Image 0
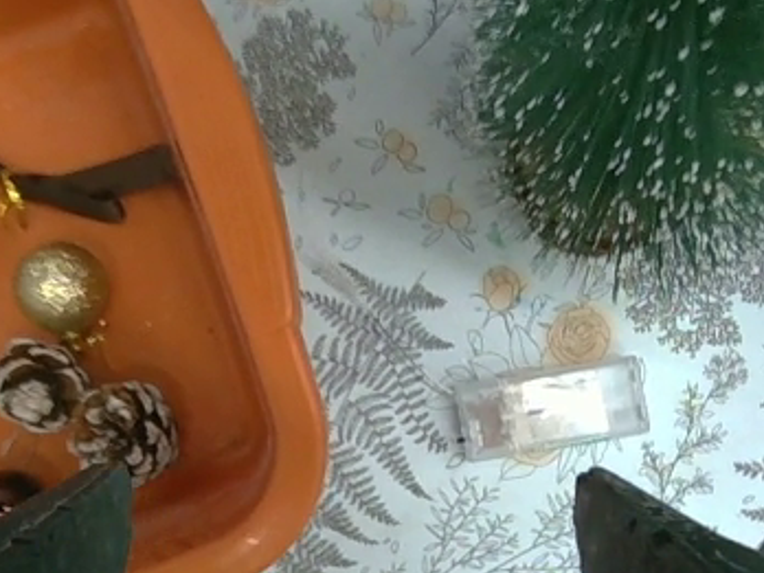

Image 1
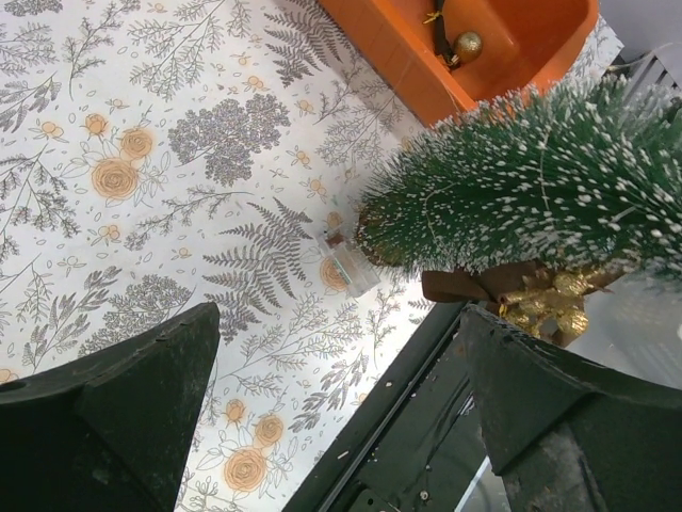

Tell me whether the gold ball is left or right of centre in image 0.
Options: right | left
left

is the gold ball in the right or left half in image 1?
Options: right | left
right

